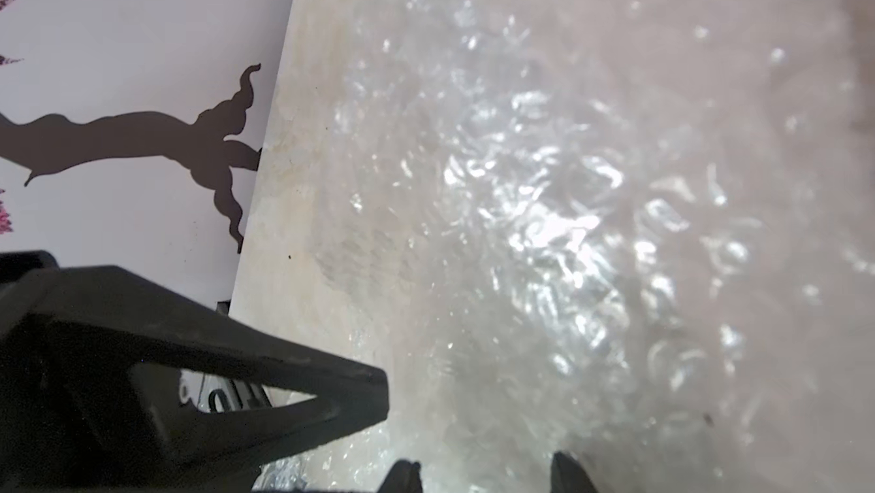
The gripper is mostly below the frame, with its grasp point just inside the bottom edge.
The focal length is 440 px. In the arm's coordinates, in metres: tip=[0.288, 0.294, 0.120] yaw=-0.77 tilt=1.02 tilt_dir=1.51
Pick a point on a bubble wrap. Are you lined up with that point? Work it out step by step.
Bubble wrap: pixel (780, 458)
Spot straight below the gripper: (692, 430)
Offset right in the picture ≈ 0.029 m
Offset up in the picture ≈ -0.004 m
Picture right, in the arm's axes = (cos(yaw), sin(yaw)) = (cos(-0.77), sin(-0.77)) = (0.718, -0.696)
Picture up, in the arm's axes = (-sin(yaw), cos(yaw)) = (0.696, 0.718)
Move = offset right · picture right + offset up · picture up = 0.029 · (0.718, -0.696) + (-0.004) · (0.696, 0.718) = (0.018, -0.023) m
Target = tip + move = (0.288, 0.294) + (0.018, -0.023) = (0.306, 0.271) m
Length of the move = √(0.018² + (-0.023)²) = 0.029 m
Lined up (within 0.02 m)? 0.029 ≥ 0.02, so no
